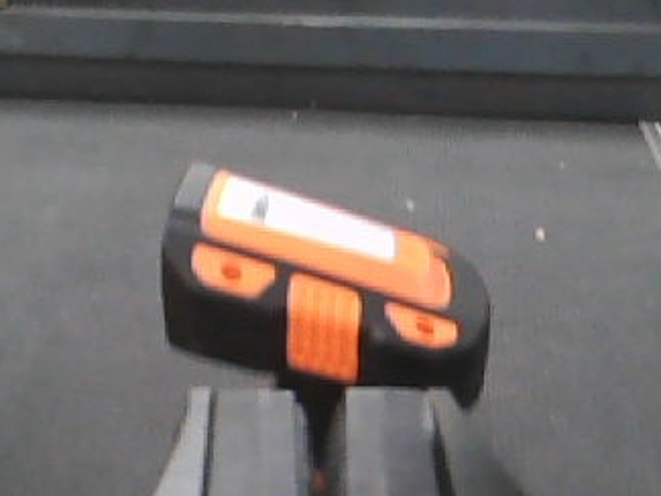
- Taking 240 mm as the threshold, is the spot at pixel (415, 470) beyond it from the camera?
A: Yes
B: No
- B
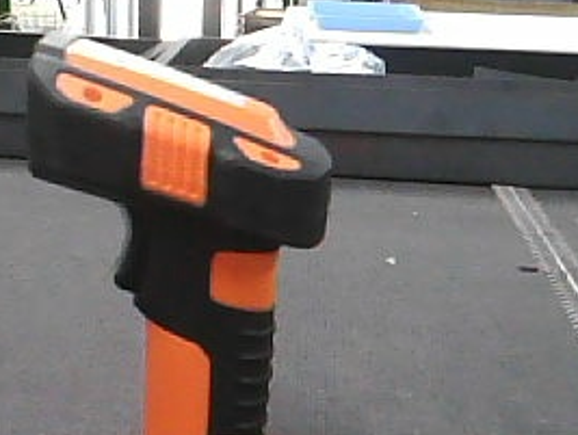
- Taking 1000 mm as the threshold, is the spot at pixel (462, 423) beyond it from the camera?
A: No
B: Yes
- A
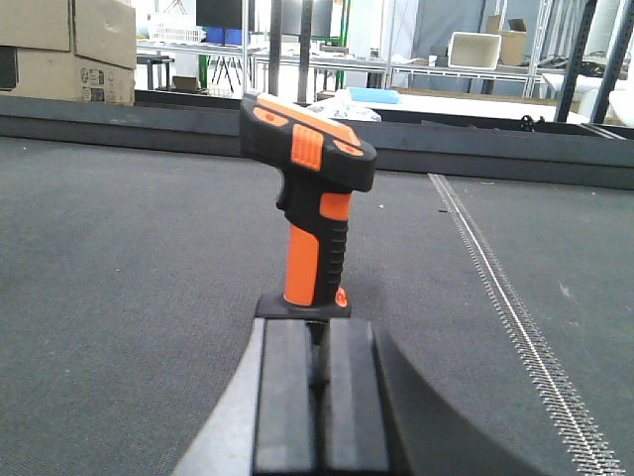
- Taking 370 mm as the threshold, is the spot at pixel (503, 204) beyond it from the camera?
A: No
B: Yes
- B
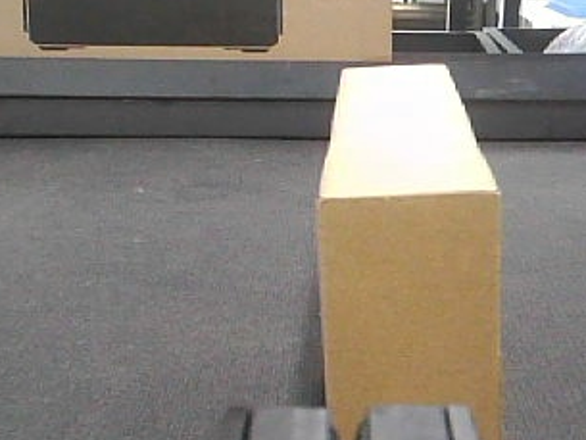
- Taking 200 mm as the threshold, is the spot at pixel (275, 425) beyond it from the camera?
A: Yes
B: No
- B
